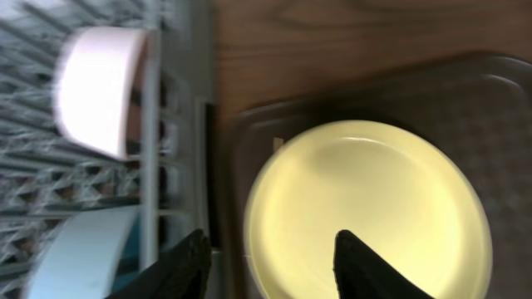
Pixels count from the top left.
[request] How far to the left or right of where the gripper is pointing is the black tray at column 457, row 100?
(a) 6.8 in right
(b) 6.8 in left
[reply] a
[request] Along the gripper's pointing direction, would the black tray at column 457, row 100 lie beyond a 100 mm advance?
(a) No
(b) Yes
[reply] b
